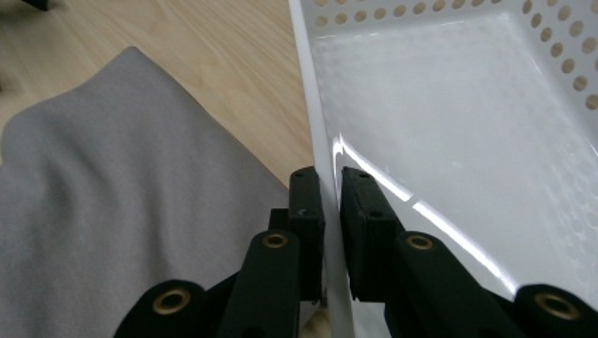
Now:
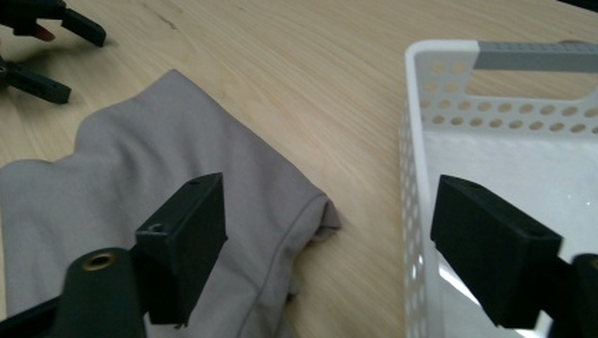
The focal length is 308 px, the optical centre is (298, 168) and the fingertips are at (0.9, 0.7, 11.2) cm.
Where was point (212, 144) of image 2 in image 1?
[177, 161]
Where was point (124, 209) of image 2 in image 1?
[45, 272]
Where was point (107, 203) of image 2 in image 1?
[18, 266]
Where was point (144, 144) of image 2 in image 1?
[86, 161]
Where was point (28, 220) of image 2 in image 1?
out of view
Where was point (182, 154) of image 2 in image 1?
[137, 176]
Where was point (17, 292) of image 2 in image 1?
out of view
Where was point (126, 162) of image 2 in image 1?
[54, 194]
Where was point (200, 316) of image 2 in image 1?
out of view
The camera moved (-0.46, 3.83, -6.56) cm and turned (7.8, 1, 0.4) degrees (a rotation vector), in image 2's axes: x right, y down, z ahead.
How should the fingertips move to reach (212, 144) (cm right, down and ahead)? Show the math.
In image 1: (177, 161)
Lens distortion: small
With the camera's turn undone = (177, 161) rotated by (-7.8, -1, -0.4) degrees = (170, 204)
Disparity in y = 204 − 144 = 60 px
Pixels from centre = 204 − 168 = 36 px
Depth = (focal length × move down − pixels from centre × move ahead) / disparity = (308 × 3.83 − 36 × (-6.56)) / 60 = (1179.64 − (-236.16)) / 60 = 1415.8 / 60 = 23.6 cm
Right of the camera = (x − centre x) × depth / focal length = (212 − 298) × 23.6 / 308 = -6.6 cm
Down from the camera = (y − centre y) × depth / focal length = (144 − 168) × 23.6 / 308 = -1.8 cm
Offset = (right, down, depth) − fingertips = (-6.6, -1.8, 23.6) − (0.9, 0.7, 11.2) = (-7.5, -2.5, 12.4) cm
If I closed now, would that point be between the fingertips? no
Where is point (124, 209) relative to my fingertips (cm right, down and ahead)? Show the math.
In image 1: (45, 272)
Lens distortion: small
With the camera's turn undone = (45, 272) rotated by (-7.8, -1, -0.4) degrees = (21, 325)
Disparity in y = 325 − 209 = 116 px
Pixels from centre = 325 − 168 = 157 px
Depth = (focal length × move down − pixels from centre × move ahead) / disparity = (308 × 3.83 − 157 × (-6.56)) / 116 = (1179.64 − (-1029.92)) / 116 = 2209.56 / 116 = 19.0 cm
Right of the camera = (x − centre x) × depth / focal length = (124 − 298) × 19.0 / 308 = -10.7 cm
Down from the camera = (y − centre y) × depth / focal length = (209 − 168) × 19.0 / 308 = 2.5 cm
Offset = (right, down, depth) − fingertips = (-10.7, 2.5, 19.0) − (0.9, 0.7, 11.2) = (-11.6, 1.8, 7.8) cm
If I closed now, would that point be between the fingertips? no
